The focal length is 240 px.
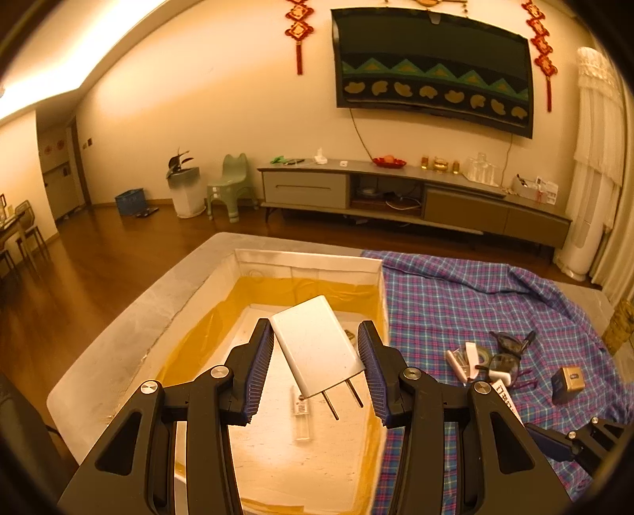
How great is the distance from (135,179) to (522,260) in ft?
13.73

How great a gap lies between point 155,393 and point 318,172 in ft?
5.12

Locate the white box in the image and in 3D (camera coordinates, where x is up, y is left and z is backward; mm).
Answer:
(305, 262), at (1, 12, -341)

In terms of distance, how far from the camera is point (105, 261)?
1.56 metres

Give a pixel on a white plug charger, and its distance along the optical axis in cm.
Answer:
(317, 347), 10.3 cm

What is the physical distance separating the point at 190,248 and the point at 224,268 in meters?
1.51

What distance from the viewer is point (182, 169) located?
6.428 ft

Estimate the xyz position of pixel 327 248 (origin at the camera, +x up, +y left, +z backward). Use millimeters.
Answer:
(34, -35, -595)

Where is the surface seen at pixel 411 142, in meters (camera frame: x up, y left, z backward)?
(0.842, -0.686, -1.472)

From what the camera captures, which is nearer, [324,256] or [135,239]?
[324,256]

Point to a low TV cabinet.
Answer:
(417, 197)

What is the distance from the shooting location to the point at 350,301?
362 millimetres

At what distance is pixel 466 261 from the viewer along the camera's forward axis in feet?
1.63

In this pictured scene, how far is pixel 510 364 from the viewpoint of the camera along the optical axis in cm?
24.9

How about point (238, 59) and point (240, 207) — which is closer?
point (238, 59)

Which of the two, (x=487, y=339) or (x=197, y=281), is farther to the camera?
(x=197, y=281)

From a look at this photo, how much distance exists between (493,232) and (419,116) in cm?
91.9

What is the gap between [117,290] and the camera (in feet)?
4.01

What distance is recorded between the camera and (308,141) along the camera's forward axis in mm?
1699

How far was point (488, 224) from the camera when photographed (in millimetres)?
1231
